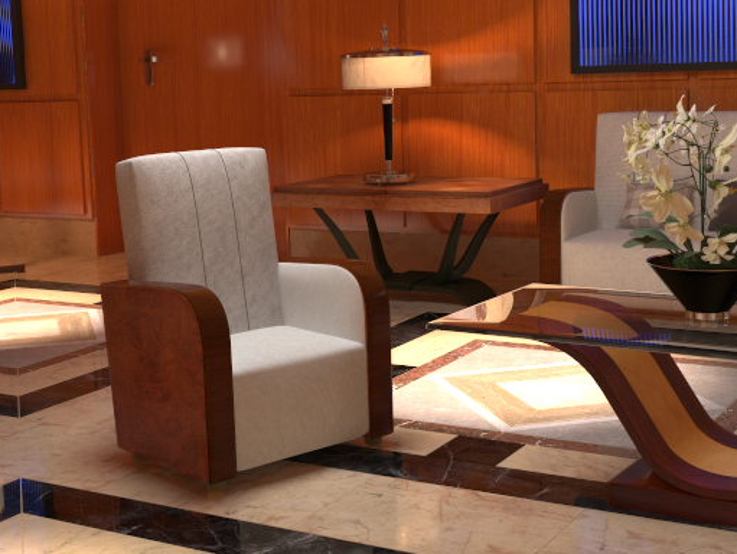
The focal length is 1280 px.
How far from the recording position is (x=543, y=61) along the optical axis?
672cm

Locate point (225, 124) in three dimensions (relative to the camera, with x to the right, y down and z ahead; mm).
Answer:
(-924, -984, 8202)

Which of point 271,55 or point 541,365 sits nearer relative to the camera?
point 541,365

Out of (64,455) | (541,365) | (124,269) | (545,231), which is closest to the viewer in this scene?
(64,455)

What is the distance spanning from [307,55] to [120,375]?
3.77m

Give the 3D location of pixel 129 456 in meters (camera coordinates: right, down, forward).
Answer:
(-0.78, 0.58, 4.13)

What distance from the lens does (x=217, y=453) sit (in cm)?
370

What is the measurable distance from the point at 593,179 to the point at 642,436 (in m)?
3.31

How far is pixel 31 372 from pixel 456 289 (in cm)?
220

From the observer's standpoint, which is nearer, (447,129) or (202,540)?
(202,540)

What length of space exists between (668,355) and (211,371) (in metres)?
1.38

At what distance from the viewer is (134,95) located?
28.0 ft

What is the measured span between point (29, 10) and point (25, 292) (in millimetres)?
2217

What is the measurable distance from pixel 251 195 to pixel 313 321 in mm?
467

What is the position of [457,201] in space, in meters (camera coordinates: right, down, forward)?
(0.42, -0.36, 6.10)

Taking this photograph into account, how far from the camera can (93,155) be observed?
837 cm

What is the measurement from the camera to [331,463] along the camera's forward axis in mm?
4007

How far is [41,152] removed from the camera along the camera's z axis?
8.53m

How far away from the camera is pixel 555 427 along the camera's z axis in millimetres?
4332

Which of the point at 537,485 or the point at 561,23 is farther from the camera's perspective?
the point at 561,23

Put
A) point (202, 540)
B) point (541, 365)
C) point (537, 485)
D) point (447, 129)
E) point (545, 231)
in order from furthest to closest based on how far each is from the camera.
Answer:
point (447, 129) → point (545, 231) → point (541, 365) → point (537, 485) → point (202, 540)

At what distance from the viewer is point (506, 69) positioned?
6802 millimetres

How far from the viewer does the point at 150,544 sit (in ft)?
11.1
